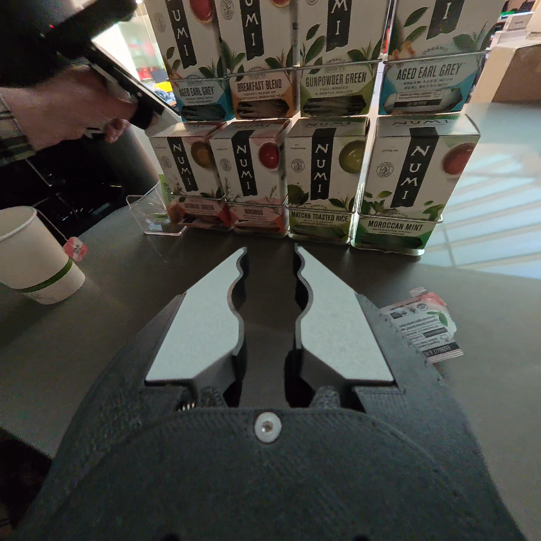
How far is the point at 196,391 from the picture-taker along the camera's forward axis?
6.3cm

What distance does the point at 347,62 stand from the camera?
0.246m

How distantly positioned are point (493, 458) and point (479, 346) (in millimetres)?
92

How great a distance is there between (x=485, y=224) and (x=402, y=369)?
1.300 ft

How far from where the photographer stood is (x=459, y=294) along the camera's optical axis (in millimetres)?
258

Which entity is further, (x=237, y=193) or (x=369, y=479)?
(x=237, y=193)

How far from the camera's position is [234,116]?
1.088ft

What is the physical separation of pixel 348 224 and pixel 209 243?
216mm

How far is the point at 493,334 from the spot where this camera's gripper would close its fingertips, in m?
0.243

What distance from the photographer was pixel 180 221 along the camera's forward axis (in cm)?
38.4

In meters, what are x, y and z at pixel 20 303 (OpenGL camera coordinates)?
(-0.355, -0.047, -0.322)

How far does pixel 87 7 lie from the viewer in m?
0.279

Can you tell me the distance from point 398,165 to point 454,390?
0.214 meters

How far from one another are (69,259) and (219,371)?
37.1 centimetres

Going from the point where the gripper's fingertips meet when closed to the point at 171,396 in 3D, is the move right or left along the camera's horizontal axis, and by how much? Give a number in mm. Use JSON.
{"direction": "left", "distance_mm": 26}

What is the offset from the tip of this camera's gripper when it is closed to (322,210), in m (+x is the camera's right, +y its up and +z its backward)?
(0.067, 0.063, -0.143)

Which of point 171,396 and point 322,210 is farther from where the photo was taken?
point 322,210

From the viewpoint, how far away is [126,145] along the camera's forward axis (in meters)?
0.464

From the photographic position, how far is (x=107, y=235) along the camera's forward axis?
16.52 inches

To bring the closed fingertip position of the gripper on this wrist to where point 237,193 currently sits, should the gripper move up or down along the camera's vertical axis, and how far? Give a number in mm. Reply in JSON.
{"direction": "up", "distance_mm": 93}

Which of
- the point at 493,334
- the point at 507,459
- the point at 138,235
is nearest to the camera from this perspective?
the point at 507,459

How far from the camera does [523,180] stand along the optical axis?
1.303 ft

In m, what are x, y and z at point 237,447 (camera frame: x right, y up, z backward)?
(-0.007, -0.036, -0.046)

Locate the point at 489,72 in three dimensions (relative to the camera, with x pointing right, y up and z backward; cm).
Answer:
(69.8, 63.3, -72.5)

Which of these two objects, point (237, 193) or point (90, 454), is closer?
point (90, 454)

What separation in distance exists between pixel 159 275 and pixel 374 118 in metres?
0.369

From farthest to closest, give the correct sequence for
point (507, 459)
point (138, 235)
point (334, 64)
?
1. point (138, 235)
2. point (334, 64)
3. point (507, 459)
